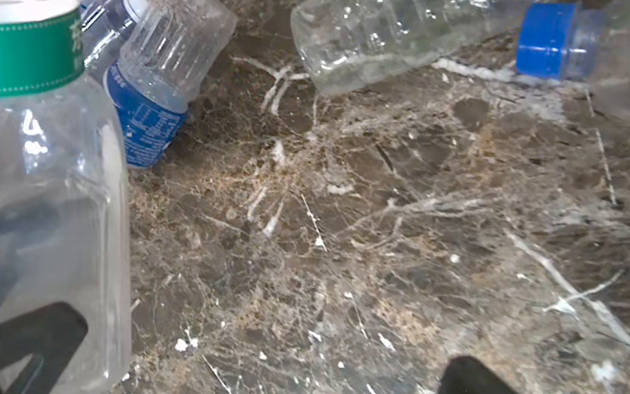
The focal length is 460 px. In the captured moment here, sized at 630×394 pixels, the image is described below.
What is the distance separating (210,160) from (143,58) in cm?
8.4

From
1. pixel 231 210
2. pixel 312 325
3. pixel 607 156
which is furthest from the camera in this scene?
pixel 231 210

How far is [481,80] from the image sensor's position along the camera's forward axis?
0.254m

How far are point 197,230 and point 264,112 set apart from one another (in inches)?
3.70

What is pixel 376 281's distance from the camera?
27.7cm

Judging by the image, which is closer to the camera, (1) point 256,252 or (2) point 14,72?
(2) point 14,72

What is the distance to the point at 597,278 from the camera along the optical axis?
238 mm

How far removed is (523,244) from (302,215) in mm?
115

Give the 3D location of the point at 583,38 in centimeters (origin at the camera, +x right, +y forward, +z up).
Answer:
(10.5, 20.3, 6.1)

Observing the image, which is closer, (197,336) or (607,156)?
(607,156)

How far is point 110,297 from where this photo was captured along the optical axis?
6.33 inches

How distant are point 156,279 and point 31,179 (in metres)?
0.229

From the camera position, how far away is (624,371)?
0.771 feet

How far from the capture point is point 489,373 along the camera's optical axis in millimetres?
99

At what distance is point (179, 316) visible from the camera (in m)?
0.335

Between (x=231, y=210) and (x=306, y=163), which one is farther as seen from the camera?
(x=231, y=210)

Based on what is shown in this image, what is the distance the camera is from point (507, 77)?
249 mm

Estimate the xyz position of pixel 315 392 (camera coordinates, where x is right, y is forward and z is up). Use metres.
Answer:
(-0.004, 0.292, -0.103)

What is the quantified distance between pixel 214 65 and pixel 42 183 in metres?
0.214

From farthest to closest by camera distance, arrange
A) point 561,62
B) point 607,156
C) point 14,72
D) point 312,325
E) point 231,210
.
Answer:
point 231,210 → point 312,325 → point 607,156 → point 561,62 → point 14,72

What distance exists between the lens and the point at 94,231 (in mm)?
146

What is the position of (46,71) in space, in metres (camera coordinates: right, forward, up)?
(-0.075, 0.114, 0.032)

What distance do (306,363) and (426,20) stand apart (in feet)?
0.632
